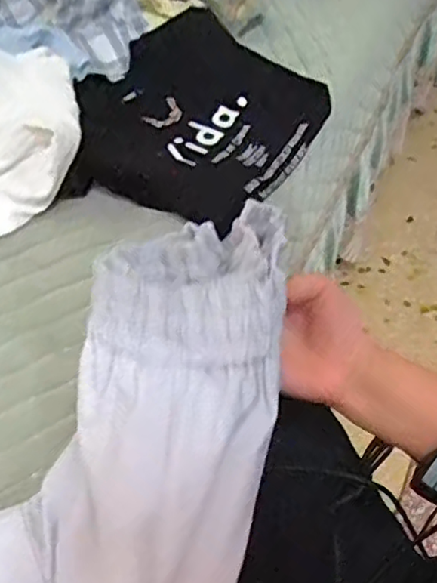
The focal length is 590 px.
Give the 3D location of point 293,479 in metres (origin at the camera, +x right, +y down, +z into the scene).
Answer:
(0.062, 0.157, 0.474)

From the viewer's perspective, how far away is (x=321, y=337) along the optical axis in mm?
424

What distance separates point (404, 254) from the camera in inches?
51.75

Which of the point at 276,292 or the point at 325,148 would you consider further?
the point at 325,148

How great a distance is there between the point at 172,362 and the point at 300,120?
23.07 inches

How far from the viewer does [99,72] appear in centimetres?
88.0

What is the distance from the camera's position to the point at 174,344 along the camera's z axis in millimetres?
326

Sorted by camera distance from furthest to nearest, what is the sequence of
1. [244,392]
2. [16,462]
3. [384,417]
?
[16,462] → [384,417] → [244,392]

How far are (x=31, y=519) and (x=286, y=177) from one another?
0.524 metres

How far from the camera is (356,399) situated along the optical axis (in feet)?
1.365

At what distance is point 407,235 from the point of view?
52.86 inches

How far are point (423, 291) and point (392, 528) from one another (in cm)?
85.0

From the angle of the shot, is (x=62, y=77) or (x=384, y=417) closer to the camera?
(x=384, y=417)

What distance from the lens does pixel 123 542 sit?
332 millimetres

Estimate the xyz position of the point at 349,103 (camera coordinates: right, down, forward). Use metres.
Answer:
(0.212, -0.276, 1.000)

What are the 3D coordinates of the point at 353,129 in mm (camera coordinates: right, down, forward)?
(224, -245, 1021)

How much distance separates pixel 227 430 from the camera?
32.4 cm

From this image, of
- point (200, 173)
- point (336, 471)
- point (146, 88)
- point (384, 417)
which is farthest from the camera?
point (146, 88)

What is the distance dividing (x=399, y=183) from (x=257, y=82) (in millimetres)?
665

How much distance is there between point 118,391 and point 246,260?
10.2cm

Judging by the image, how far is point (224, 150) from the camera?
824 millimetres

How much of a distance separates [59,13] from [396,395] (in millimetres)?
674
